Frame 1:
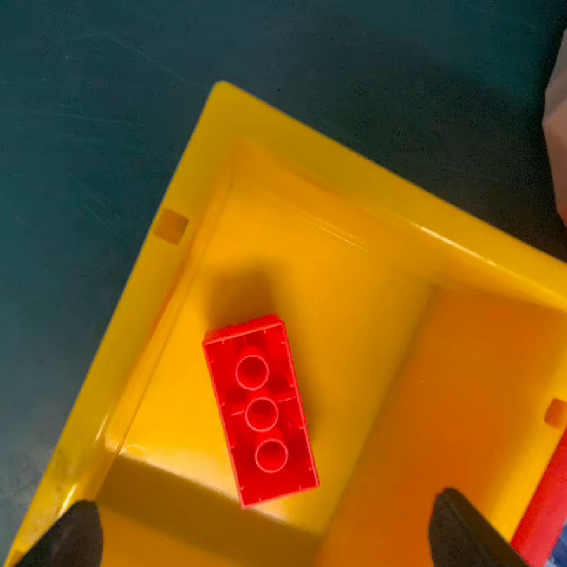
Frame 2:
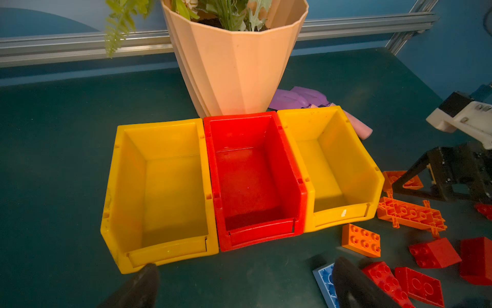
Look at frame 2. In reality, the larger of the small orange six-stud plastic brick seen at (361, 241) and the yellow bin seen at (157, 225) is the yellow bin.
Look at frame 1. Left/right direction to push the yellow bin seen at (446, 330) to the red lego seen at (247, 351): left.
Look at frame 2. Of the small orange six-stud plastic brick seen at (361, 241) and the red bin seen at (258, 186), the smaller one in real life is the small orange six-stud plastic brick.
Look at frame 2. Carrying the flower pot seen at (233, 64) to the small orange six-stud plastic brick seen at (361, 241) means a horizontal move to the right in the frame.
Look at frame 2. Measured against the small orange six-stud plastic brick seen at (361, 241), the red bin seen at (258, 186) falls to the left in the image.
